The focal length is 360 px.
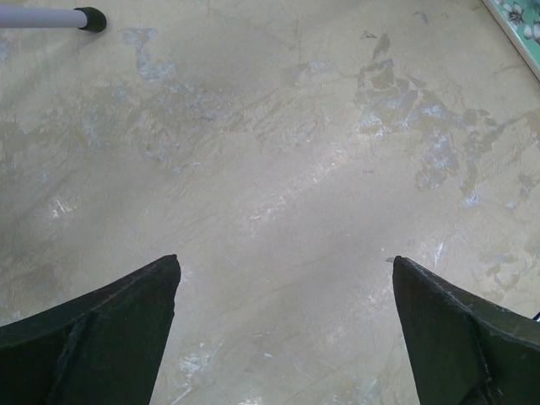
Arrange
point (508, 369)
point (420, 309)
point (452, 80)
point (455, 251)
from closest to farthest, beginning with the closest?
point (508, 369)
point (420, 309)
point (455, 251)
point (452, 80)

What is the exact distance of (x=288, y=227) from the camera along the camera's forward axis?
1.117 feet

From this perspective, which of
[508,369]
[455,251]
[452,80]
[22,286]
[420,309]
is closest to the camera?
[508,369]

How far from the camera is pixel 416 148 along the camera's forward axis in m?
0.364

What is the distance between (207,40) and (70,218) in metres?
0.207

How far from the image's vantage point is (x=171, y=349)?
317 millimetres

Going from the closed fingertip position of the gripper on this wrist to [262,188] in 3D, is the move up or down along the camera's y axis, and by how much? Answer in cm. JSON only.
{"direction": "up", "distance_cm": 3.9}

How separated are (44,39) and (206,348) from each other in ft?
1.020

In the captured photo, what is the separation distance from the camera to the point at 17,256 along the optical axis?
31.6 centimetres

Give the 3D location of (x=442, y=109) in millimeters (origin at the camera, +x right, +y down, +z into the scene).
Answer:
(186, -101, 374)

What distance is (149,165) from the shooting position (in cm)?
33.7

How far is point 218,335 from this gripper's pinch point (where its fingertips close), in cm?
20.2

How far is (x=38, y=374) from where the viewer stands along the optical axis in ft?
0.239

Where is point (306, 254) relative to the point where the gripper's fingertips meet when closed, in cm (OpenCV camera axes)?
(2.8, 2.3, 19.1)

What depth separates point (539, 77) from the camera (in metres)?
0.383

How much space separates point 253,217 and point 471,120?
0.259m

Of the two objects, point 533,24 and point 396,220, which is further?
point 533,24

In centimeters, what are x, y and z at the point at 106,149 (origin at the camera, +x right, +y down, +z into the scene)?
(-14.3, -4.7, 33.5)

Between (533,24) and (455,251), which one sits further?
(533,24)

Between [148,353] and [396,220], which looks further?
[396,220]

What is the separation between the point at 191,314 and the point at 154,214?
0.306 ft

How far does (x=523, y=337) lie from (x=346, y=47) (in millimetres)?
361

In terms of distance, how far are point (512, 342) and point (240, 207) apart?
28.7 centimetres

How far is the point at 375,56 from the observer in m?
0.375

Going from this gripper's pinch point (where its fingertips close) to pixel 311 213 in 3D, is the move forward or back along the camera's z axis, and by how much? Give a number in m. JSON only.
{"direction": "forward", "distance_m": 0.196}

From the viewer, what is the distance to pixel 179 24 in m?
0.358

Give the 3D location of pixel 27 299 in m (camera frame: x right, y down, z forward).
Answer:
(-0.196, 0.079, 0.312)
